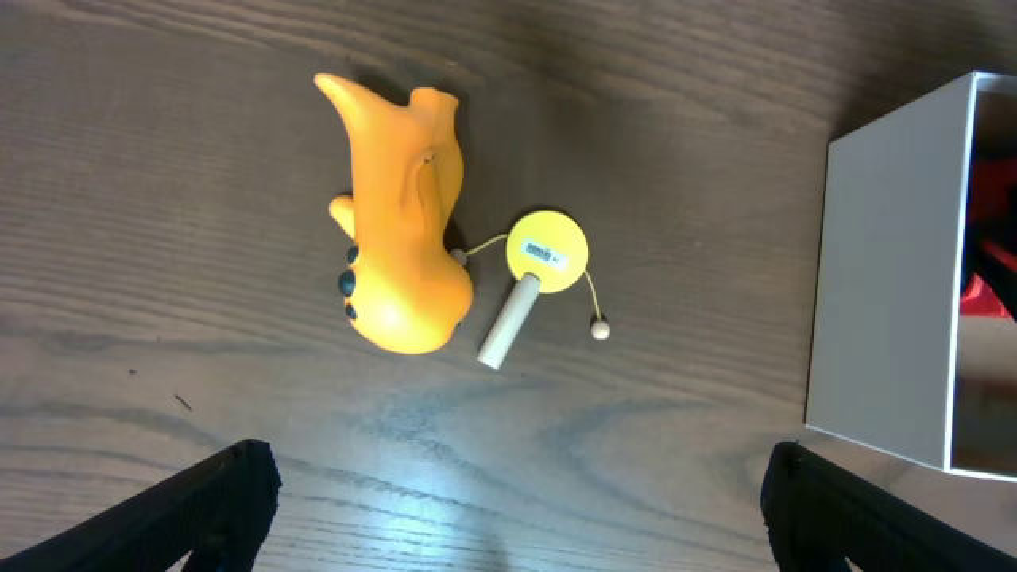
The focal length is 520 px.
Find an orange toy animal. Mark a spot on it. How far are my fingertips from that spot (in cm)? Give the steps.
Where the fingertips would meet: at (507, 469), depth ≈ 9.5 cm
Orange toy animal: at (404, 283), depth ≈ 25.2 cm
Forward = object depth - fingertip depth = 25.2 - 9.5 = 15.7 cm
Right of the fingertips ≈ -5.2 cm
Down from the fingertips ≈ -3.5 cm
Distance = √(forward² + right² + down²) = √(15.7² + (-5.2)² + (-3.5)²) = 16.9 cm
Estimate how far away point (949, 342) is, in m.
0.224
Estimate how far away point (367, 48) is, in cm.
32.5
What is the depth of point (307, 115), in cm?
32.0
